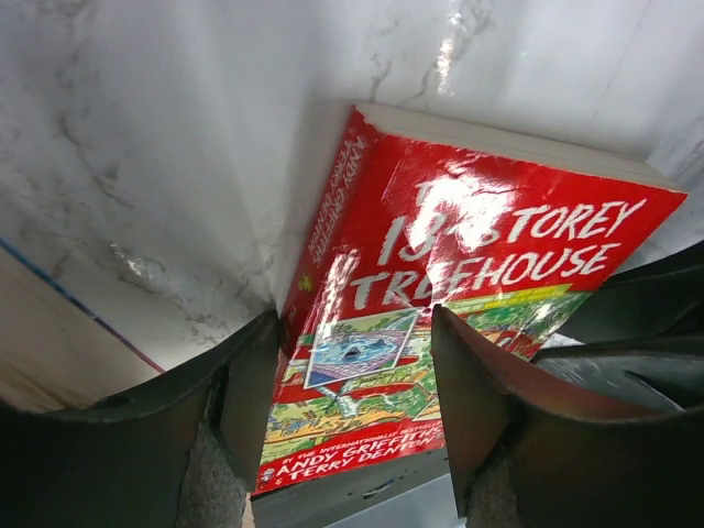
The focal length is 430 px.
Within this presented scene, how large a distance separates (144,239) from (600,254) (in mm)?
156

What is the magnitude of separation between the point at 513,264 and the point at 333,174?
0.073 metres

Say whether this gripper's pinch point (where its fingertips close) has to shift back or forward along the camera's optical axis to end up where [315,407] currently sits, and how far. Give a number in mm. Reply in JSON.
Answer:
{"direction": "forward", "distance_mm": 23}

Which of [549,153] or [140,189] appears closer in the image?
[140,189]

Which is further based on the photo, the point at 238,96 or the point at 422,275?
the point at 422,275

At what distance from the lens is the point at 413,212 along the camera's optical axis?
0.377 ft

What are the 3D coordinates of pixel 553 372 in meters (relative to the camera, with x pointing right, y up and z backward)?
(0.086, -0.047, -0.187)

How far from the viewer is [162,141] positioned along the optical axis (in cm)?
9.3

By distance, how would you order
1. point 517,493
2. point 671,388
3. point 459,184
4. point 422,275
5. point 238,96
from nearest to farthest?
point 517,493 → point 238,96 → point 459,184 → point 422,275 → point 671,388

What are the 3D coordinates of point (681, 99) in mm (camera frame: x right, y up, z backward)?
(116, 59, -152)

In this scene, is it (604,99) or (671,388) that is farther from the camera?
(671,388)

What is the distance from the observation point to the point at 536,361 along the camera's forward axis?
190mm

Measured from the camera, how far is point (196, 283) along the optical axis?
0.409 feet

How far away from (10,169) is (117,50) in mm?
33

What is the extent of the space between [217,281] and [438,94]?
81 millimetres

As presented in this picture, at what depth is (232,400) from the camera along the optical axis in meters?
0.096

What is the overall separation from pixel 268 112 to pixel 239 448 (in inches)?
3.08

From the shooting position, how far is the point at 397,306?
14.3 cm

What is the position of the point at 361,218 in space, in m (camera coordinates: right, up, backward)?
(0.001, 0.012, -0.110)

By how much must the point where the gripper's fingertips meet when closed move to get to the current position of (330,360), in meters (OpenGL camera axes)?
(-0.008, -0.015, -0.003)

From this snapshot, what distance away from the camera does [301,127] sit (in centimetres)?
10.3

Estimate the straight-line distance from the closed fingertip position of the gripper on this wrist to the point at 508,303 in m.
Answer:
0.063

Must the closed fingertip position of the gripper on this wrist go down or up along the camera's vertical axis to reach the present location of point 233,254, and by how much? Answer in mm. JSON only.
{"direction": "up", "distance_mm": 22}

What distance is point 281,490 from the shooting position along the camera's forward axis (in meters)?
0.267

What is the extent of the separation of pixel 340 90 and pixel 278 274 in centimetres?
6.0

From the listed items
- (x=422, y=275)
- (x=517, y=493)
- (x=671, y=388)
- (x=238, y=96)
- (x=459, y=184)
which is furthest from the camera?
(x=671, y=388)

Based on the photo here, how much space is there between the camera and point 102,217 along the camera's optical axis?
0.327 ft
